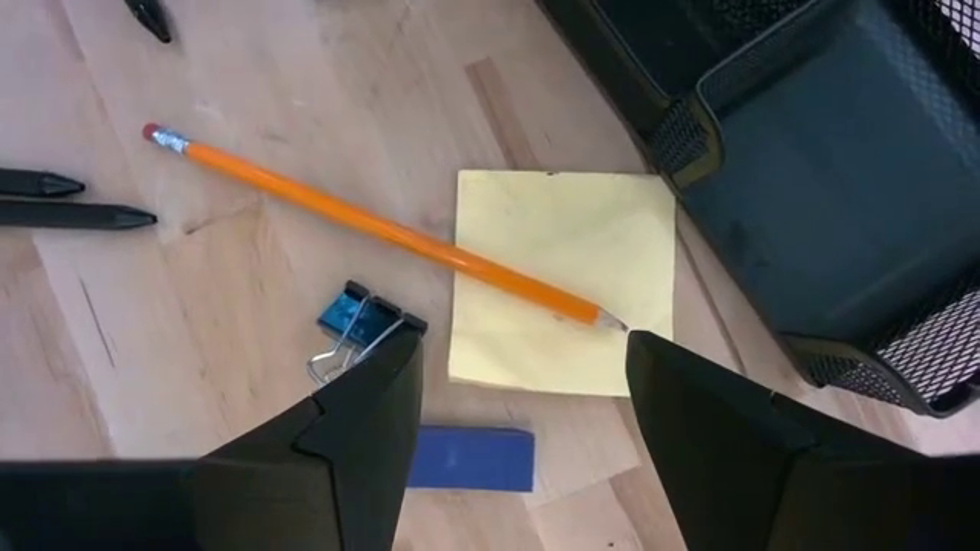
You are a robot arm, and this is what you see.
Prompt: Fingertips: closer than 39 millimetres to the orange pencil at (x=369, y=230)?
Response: Nope.

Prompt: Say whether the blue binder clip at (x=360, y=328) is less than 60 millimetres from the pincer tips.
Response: Nope.

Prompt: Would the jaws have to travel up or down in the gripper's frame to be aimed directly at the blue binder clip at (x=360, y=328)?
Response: Down.

